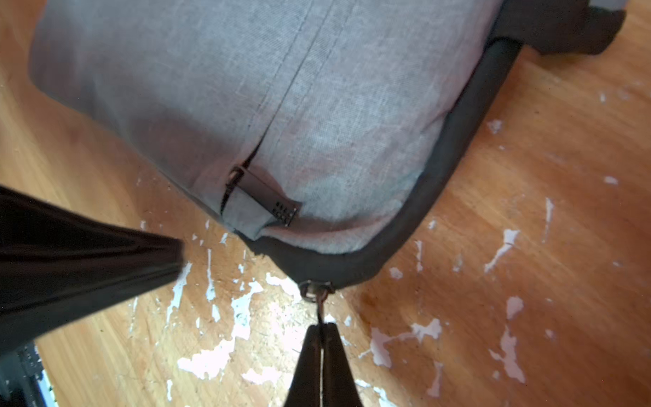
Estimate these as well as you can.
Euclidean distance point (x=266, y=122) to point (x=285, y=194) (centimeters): 3.7
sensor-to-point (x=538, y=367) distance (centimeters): 10.3
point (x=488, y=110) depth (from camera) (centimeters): 12.1
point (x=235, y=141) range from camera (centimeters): 13.7
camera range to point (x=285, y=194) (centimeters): 13.2
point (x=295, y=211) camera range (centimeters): 13.1
